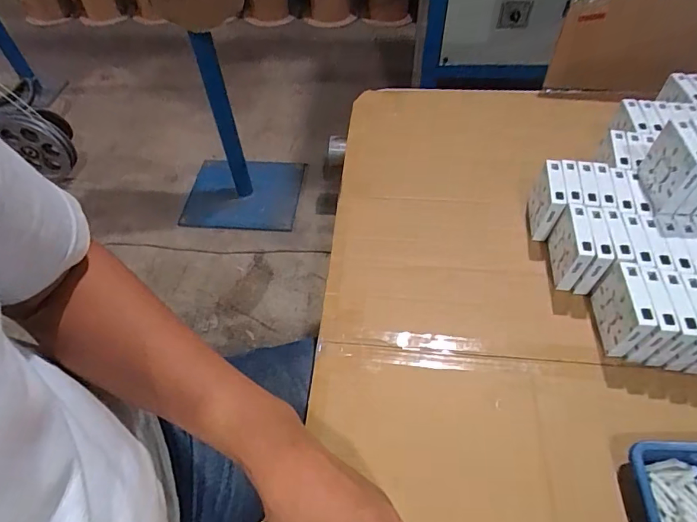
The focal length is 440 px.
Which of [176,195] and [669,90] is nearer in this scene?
[669,90]

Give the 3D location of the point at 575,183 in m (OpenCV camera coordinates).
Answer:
(0.317, -0.109, 0.620)

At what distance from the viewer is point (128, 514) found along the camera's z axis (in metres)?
0.303

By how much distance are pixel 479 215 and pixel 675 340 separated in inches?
12.03

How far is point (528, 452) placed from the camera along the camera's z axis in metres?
0.488

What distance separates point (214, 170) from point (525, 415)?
1.611m

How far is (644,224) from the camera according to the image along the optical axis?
581mm

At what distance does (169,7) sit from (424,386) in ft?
3.874

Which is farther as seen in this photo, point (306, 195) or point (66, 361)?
point (306, 195)

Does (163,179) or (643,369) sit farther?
(163,179)

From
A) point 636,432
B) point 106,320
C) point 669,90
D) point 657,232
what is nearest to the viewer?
point 106,320

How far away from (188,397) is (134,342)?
6.2 cm

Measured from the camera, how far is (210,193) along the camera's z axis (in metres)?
1.752

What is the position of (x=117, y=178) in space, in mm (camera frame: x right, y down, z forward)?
(-994, -355, 1848)

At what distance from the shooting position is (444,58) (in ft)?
4.857

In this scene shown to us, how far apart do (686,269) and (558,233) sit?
0.152 m

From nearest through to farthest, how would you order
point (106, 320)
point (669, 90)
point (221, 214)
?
1. point (106, 320)
2. point (669, 90)
3. point (221, 214)

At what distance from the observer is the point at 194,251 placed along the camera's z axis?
5.309 ft

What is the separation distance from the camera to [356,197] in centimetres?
74.0

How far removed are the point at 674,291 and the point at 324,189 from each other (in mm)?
1421

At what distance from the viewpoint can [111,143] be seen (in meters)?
1.898

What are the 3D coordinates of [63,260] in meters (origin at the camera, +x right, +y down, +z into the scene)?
(-0.210, -0.001, 0.317)

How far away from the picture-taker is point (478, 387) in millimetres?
538
